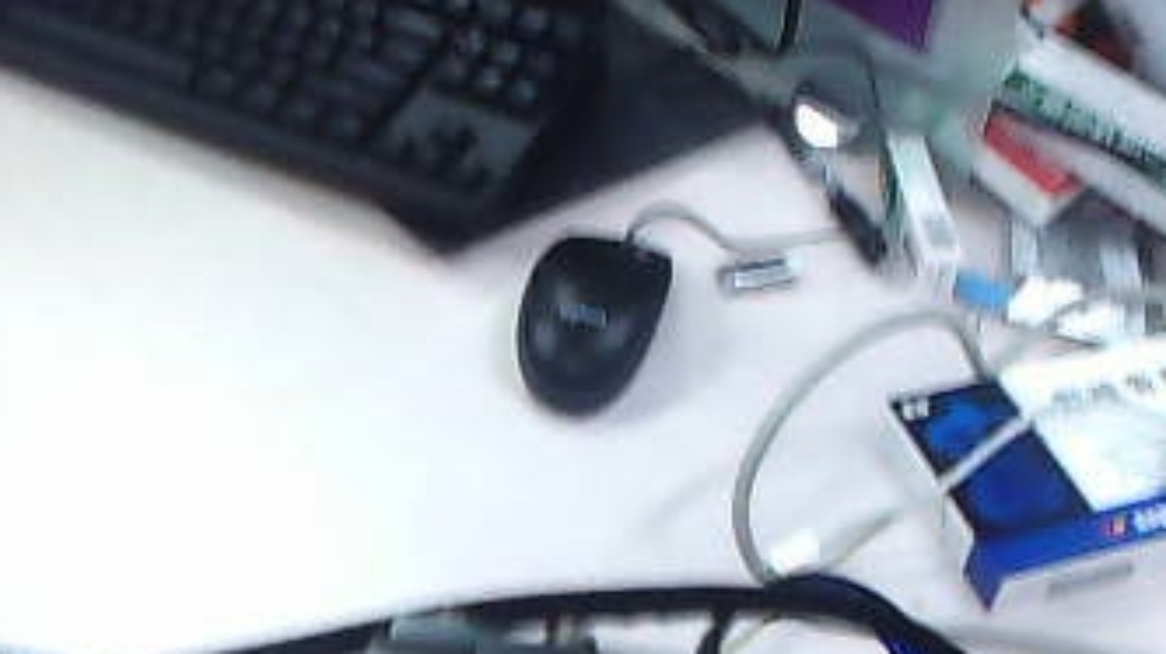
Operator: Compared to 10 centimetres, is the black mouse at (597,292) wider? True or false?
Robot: false
